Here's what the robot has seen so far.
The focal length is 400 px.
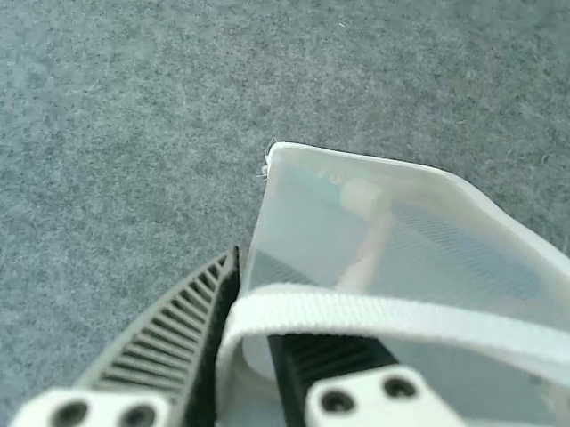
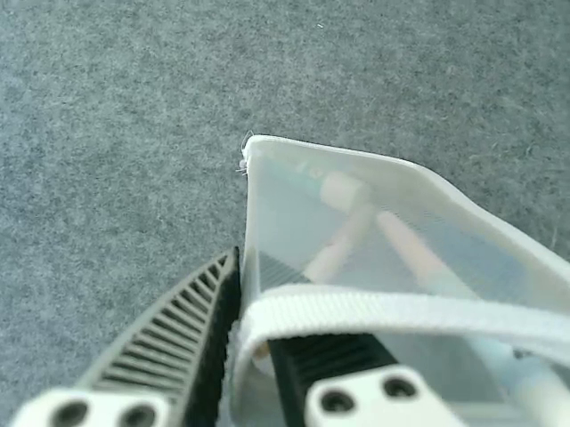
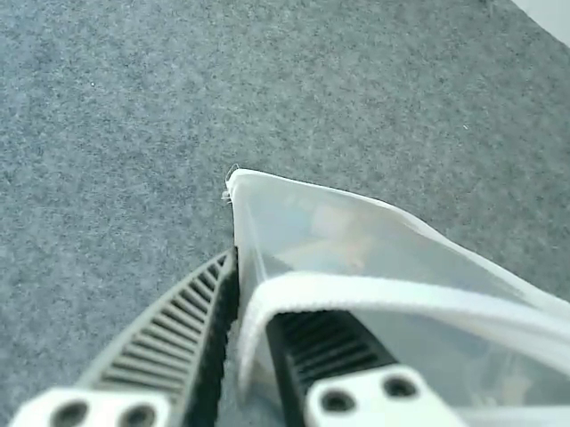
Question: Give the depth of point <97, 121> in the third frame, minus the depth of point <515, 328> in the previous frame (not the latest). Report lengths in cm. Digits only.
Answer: 17.8

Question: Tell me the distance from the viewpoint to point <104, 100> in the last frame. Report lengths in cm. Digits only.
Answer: 28.2

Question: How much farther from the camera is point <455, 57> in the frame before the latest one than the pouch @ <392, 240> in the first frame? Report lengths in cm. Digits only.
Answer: 4.0

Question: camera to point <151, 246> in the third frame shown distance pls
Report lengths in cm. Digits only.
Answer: 25.9

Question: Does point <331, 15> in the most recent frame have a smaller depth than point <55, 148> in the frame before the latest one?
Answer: No

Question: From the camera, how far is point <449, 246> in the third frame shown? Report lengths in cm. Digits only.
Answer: 28.0

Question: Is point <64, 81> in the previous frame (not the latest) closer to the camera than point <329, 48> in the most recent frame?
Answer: Yes

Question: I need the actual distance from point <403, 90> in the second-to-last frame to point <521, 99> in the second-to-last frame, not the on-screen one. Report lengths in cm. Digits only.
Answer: 8.5

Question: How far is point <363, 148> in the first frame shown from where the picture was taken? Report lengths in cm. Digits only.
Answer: 27.3

